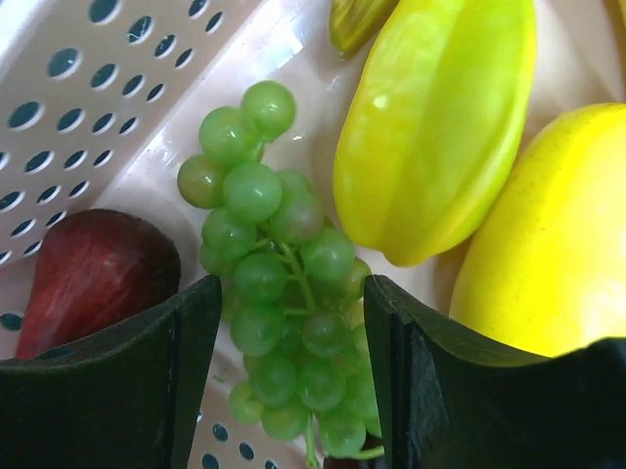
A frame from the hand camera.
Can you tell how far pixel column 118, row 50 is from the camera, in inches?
3.5
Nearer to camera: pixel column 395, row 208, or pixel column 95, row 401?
pixel column 95, row 401
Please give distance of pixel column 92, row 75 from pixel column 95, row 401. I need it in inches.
2.8
